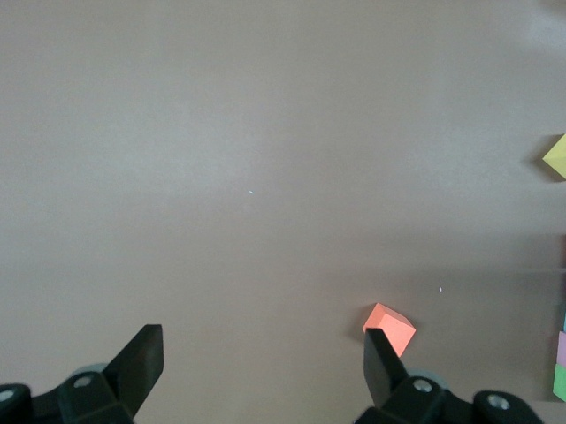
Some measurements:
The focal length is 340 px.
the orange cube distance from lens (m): 0.597
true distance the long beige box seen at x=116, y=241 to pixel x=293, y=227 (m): not in this picture
